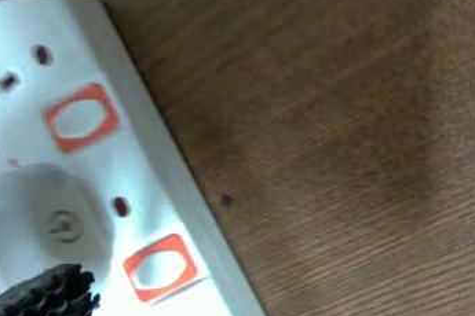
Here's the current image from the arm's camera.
Question: With 1 inch more along my pointing direction, would I still be short of the white adaptor?
Answer: Yes

Question: In order to align with the white adaptor, should the arm translate left or right?
Answer: left

